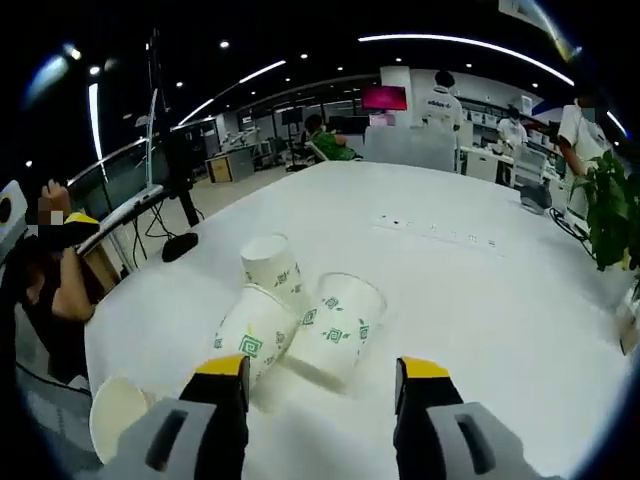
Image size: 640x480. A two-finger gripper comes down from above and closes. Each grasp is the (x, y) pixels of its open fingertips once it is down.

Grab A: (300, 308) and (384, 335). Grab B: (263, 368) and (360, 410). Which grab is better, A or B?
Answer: A

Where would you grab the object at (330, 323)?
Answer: [[296, 317], [379, 344]]

